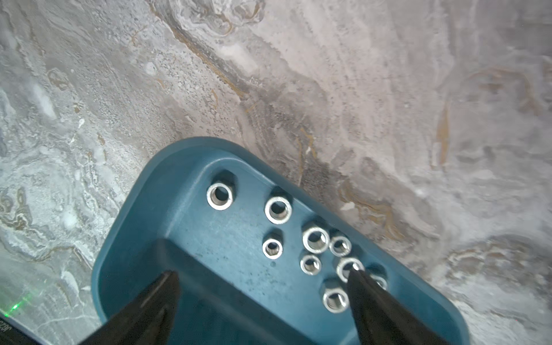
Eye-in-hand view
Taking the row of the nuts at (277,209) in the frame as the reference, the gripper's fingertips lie below it.
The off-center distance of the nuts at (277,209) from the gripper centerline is 0.4 inches right.
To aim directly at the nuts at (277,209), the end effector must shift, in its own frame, down.
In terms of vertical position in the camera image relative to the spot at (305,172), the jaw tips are further down.
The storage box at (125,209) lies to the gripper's left.
